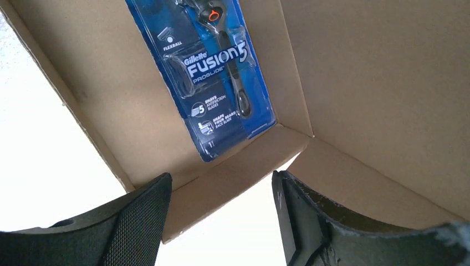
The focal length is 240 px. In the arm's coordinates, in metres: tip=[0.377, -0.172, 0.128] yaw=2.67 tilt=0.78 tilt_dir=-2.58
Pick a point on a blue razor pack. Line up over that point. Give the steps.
Blue razor pack: at (193, 30)
Where the gripper would land: (179, 138)
Error right in the image ≈ 0.014 m
Error up in the image ≈ 0.107 m
Image right, in the arm's axes = (cos(yaw), sin(yaw)) = (cos(2.67), sin(2.67)) = (-0.891, 0.454)
Image up, in the arm's axes = (-sin(yaw), cos(yaw)) = (-0.454, -0.891)
Move = error right × image right + error up × image up = 0.014 × (-0.891, 0.454) + 0.107 × (-0.454, -0.891) = (-0.061, -0.089) m
New position = tip + move = (0.377, -0.172) + (-0.061, -0.089) = (0.316, -0.261) m
Length of the move = √((-0.061)² + (-0.089)²) = 0.108 m
Lined up to begin with (within 0.02 m)? 0.108 ≥ 0.02, so no
